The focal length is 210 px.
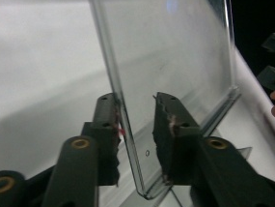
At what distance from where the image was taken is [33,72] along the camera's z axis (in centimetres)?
13.5

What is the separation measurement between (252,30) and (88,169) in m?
0.501

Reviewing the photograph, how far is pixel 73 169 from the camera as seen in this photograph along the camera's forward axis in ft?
0.193

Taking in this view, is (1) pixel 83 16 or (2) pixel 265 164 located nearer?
(1) pixel 83 16

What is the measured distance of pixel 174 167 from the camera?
79mm

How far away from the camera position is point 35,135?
0.397 ft

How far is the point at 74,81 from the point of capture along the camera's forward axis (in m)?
0.154

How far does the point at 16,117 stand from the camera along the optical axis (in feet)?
0.387

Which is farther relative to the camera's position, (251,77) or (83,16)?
(251,77)

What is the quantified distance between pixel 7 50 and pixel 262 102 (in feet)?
1.407

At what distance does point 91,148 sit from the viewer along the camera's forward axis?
2.69 inches

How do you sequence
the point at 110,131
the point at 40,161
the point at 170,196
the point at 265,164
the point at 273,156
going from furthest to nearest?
the point at 273,156 > the point at 265,164 > the point at 170,196 > the point at 40,161 > the point at 110,131

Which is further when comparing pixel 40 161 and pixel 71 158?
pixel 40 161

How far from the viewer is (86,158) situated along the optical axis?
0.063 m

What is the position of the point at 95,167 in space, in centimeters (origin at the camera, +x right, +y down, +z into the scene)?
(-1.2, 1.9, 6.0)

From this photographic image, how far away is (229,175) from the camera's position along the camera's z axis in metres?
0.060

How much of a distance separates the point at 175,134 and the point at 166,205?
11.3 cm

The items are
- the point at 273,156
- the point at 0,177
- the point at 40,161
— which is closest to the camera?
the point at 0,177

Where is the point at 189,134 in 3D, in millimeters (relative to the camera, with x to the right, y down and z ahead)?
(18, 11, 76)

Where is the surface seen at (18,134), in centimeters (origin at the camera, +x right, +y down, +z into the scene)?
(-6.9, 1.8, 11.5)

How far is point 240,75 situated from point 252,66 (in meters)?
0.089

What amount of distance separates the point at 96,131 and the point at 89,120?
0.075 m

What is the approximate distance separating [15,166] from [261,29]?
50.2 cm
